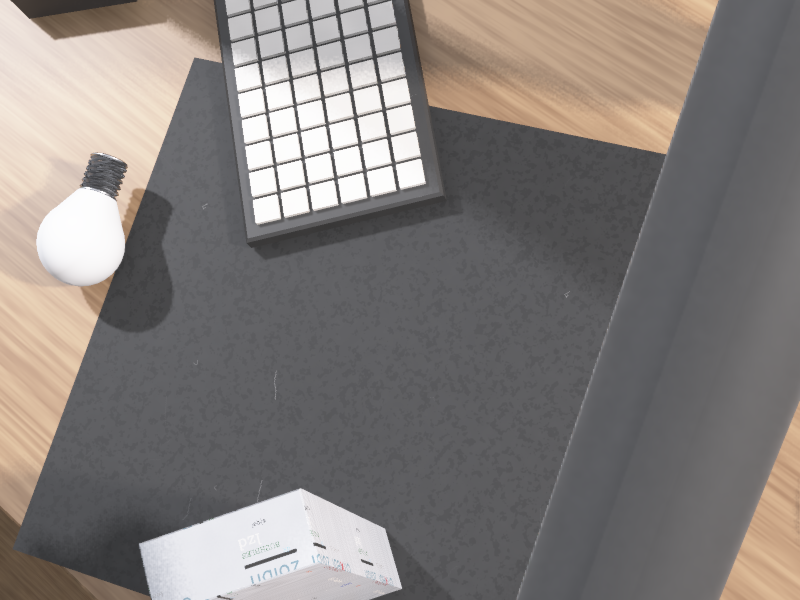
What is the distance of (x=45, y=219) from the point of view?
83.6 cm

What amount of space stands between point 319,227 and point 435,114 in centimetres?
10.5

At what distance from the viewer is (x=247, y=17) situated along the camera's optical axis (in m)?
0.881

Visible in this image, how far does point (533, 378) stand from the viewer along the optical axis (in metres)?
0.786

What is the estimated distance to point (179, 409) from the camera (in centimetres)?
83.2

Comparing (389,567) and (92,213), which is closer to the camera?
(389,567)

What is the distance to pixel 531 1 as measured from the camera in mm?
856

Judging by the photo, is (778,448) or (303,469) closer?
(778,448)

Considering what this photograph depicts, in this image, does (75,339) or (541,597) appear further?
(75,339)

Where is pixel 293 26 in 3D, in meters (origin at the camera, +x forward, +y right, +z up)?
(0.874, -0.070, 0.181)

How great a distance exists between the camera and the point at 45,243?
82.8cm

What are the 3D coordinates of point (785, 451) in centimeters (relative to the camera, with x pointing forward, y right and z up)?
(74.2, 21.7, -8.5)

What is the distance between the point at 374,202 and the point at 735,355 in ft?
1.670

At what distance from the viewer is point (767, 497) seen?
73.8cm

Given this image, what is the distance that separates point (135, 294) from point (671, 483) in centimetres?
57.3

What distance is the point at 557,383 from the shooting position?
0.782m

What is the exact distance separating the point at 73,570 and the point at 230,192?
0.259 metres
